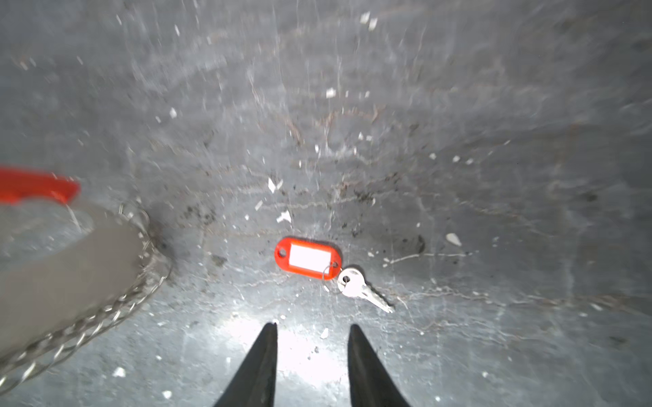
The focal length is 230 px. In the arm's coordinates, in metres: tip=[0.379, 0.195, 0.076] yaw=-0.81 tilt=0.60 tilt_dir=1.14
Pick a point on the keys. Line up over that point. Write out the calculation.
Keys: at (308, 258)
Spot straight below the gripper: (332, 290)
Offset right in the picture ≈ -0.017 m
Offset up in the picture ≈ 0.021 m
Picture right, in the arm's axes = (cos(yaw), sin(yaw)) = (cos(-0.81), sin(-0.81)) = (0.689, -0.724)
Picture up, in the arm's axes = (-sin(yaw), cos(yaw)) = (0.724, 0.689)
Move = offset right × picture right + offset up × picture up = -0.017 × (0.689, -0.724) + 0.021 × (0.724, 0.689) = (0.003, 0.027) m
New position = tip + move = (0.379, 0.195) + (0.003, 0.027) = (0.382, 0.222) m
Length of the move = √(0.003² + 0.027²) = 0.027 m
Lined up before the move (within 0.02 m)? 0.027 ≥ 0.02, so no
